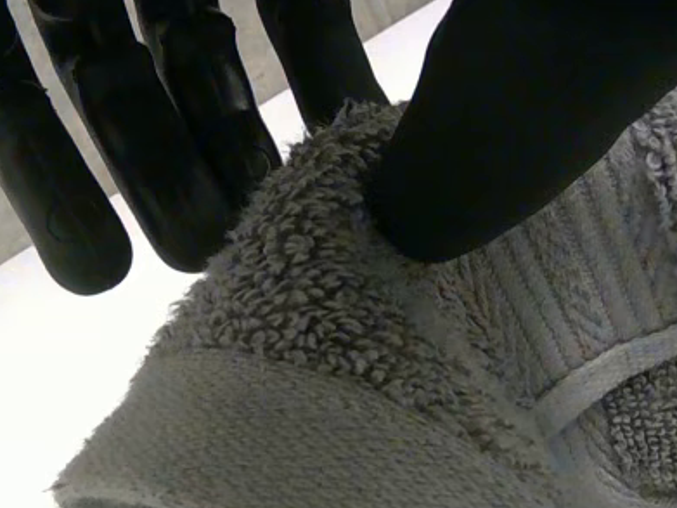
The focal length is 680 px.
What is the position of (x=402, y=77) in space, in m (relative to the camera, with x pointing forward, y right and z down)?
(0.514, 0.046, -0.130)

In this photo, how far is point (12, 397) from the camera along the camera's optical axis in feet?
1.179

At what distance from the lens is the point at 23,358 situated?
0.397 meters

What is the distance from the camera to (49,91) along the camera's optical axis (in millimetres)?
566

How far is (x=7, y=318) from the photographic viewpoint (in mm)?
471

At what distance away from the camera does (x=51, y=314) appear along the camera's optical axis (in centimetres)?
43.4

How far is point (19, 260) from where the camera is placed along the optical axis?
578 millimetres

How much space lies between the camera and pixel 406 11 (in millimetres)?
661

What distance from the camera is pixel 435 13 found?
0.629 metres

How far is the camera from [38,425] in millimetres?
320

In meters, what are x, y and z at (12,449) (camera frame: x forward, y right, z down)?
(0.311, -0.157, 0.095)

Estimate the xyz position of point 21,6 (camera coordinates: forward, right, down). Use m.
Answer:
(0.535, -0.258, -0.203)
